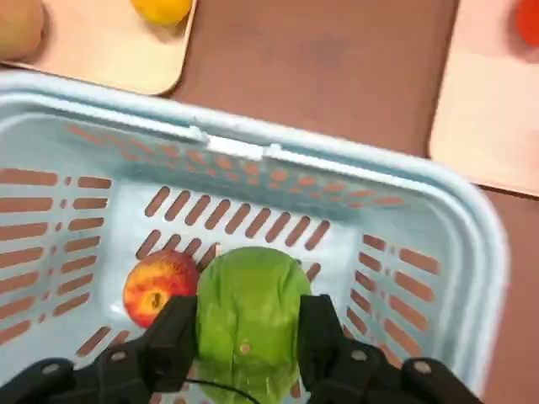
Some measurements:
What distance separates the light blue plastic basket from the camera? 24.2 cm.
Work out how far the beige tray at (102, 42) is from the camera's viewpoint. 33.9 cm.
